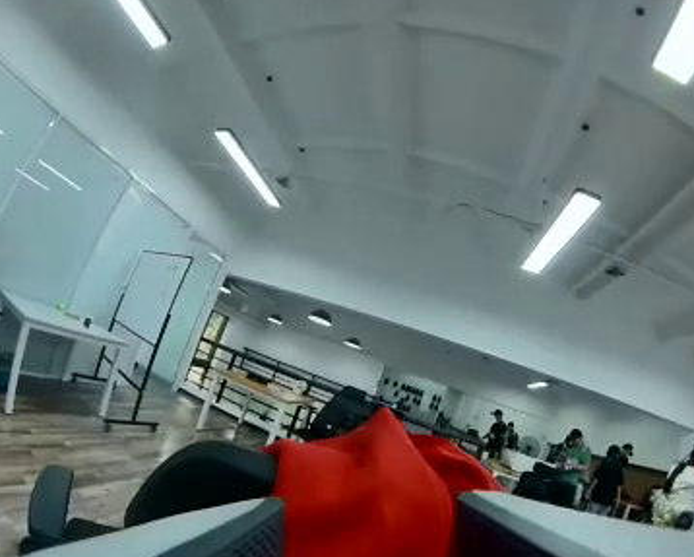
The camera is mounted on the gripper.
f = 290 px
Input: What's the range from the camera to point (x=390, y=282)? Answer in a sentence.
Output: It's about 4.37 meters away.
Input: What's the range from the camera to point (x=485, y=134)? Answer in a sentence.
Output: It's about 2.78 meters away.
Input: What's the range from the camera to point (x=340, y=323)? Answer in a sentence.
Output: It's about 5.81 meters away.
Input: What's the range from the camera to point (x=433, y=297)? Answer in a sentence.
Output: It's about 4.15 meters away.
Input: What's the range from the camera to point (x=115, y=280)? Answer in a sentence.
Output: It's about 3.21 meters away.
